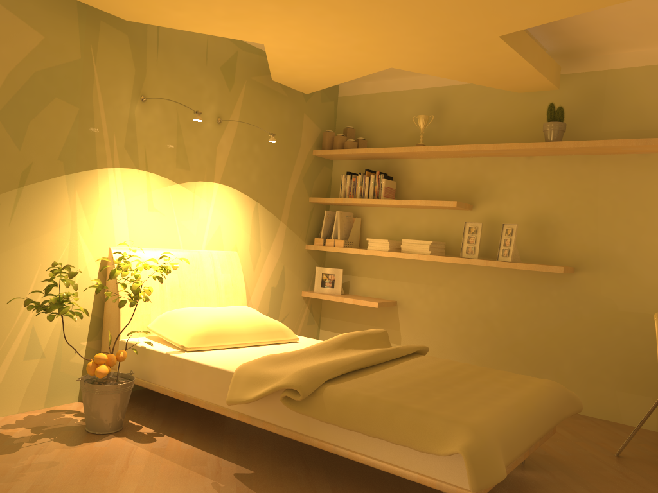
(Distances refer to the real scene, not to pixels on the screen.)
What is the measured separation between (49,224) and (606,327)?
135 inches

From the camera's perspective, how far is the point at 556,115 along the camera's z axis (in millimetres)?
3766

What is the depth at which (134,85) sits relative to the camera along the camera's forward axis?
3.39 m

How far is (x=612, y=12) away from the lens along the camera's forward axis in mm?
3134

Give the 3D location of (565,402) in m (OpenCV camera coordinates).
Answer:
(1.12, 0.74, 2.70)

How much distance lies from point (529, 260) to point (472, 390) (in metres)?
1.81

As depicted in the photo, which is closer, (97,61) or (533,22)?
(533,22)

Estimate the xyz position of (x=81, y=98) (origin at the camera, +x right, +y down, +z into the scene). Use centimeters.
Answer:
(-136, -81, 313)

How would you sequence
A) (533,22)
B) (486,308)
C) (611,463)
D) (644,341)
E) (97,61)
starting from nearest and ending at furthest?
(533,22) → (611,463) → (97,61) → (644,341) → (486,308)

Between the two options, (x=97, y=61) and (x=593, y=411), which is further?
(x=593, y=411)

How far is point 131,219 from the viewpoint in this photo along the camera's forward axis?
3437 mm

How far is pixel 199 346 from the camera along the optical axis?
302 centimetres

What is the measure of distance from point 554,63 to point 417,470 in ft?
9.24

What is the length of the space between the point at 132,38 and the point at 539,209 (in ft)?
9.45

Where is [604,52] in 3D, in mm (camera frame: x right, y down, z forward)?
(1817, -1275, 3751)

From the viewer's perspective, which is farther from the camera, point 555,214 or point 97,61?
point 555,214

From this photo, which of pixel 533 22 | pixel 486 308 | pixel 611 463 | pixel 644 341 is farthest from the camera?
pixel 486 308

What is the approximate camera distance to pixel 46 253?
9.94 ft

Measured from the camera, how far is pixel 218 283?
3.84m

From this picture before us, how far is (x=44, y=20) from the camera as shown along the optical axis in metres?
2.93

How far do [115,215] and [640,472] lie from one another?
3.13 m

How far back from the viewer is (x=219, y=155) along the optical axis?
3.97 metres

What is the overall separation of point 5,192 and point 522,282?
3267mm
